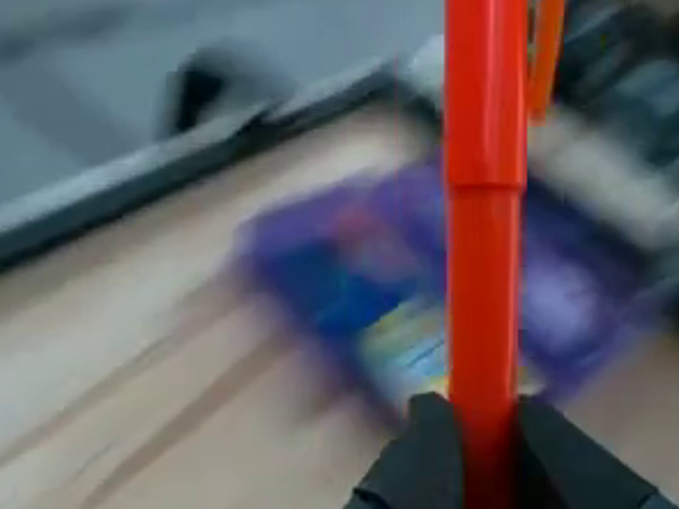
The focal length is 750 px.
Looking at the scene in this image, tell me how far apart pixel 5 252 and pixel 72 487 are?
0.492 ft

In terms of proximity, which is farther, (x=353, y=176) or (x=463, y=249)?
(x=353, y=176)

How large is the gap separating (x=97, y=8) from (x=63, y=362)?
218.6 cm

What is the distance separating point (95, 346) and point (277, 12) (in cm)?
242.3

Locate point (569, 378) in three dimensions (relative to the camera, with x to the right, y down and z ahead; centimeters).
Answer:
(15.1, 8.1, 46.9)

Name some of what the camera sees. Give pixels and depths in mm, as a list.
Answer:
- thin orange-red pen (482, 162): 93 mm

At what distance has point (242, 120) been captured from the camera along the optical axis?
58.6 cm

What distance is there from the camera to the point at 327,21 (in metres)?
2.75

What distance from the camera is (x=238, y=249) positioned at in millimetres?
507

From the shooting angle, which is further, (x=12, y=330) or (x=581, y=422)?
(x=581, y=422)

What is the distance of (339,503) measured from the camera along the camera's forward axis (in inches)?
15.27

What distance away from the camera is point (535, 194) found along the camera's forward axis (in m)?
0.65

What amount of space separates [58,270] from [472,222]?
39.7cm

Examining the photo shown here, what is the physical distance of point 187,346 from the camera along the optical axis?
437mm

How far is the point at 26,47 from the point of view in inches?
83.78

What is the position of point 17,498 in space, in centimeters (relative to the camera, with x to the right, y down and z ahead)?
(-14.5, 11.1, 34.8)

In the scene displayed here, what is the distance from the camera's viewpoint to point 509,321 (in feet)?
0.32

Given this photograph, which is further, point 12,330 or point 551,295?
point 551,295
